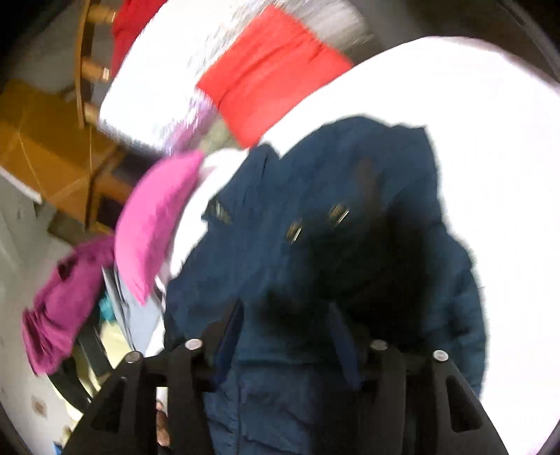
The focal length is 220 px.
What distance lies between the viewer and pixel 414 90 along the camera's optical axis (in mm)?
198

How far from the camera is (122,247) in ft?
1.543

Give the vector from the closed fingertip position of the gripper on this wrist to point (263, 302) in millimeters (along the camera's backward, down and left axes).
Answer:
(-32, 8, 16)

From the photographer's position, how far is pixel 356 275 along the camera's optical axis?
0.428 ft

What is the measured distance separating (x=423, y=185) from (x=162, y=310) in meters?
0.694

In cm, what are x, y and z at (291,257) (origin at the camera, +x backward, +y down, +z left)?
(-15.7, 1.0, -0.6)

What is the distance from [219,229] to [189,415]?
0.290 m

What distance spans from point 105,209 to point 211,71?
734 millimetres

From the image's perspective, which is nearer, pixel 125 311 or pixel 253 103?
pixel 253 103

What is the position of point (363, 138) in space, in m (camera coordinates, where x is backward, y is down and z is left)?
(-0.167, -0.095, -0.072)

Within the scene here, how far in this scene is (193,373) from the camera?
58mm

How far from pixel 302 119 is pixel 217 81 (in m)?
0.417

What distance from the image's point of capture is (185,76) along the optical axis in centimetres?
54.7

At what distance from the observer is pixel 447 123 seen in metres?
0.154

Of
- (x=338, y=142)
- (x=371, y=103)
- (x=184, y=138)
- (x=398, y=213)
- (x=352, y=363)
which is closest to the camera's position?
(x=352, y=363)

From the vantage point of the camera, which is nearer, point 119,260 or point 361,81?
point 361,81

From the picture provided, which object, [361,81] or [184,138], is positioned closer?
[361,81]

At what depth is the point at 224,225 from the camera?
30.7 centimetres

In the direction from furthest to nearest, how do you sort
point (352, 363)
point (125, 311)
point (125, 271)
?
point (125, 311), point (125, 271), point (352, 363)

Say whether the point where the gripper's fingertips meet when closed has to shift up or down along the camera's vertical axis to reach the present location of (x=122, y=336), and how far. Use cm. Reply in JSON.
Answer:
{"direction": "down", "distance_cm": 30.9}

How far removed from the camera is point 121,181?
69.8 cm

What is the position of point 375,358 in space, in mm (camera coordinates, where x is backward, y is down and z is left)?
(-64, 41, -33)

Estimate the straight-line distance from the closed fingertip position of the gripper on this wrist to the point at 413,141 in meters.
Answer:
0.158

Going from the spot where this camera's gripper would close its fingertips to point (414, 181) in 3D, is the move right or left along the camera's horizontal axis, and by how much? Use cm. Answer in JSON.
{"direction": "right", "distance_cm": 9.0}

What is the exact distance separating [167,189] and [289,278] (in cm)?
39.8

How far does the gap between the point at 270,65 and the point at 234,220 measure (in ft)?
1.574

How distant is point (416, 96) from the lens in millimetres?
194
